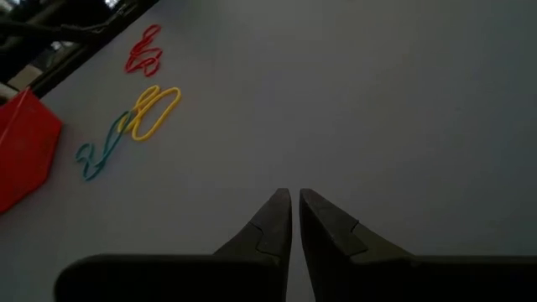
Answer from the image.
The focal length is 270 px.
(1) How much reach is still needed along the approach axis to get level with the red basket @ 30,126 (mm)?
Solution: Roughly 227 millimeters.
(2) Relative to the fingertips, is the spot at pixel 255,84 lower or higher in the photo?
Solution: The spot at pixel 255,84 is higher in the photo.
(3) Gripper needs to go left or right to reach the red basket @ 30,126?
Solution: That's left.
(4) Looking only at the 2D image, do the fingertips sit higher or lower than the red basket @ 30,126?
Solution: The fingertips are lower in the 2D image.
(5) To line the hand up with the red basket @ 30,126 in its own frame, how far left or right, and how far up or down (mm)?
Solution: The gripper should go 307 millimeters left and 30 millimeters down.
